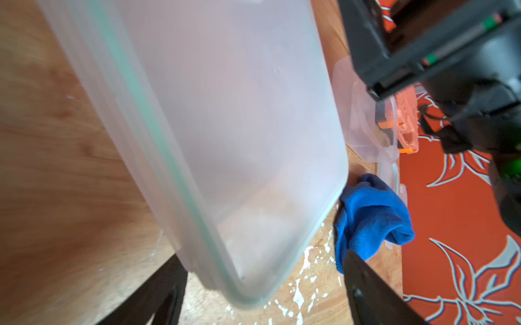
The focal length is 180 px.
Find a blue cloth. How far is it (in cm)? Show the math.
Pixel: (373, 219)
Endpoints: (336, 232), (402, 200)
Apparent size = √((402 − 336)² + (232 − 200)²) = 73 px
Real size ≈ 11.2 cm
Distance = focal length × real size ÷ apparent size = 180 × 11.2 ÷ 73 = 27.6 cm
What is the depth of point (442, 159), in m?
0.62
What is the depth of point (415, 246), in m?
0.62
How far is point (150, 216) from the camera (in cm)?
11.8
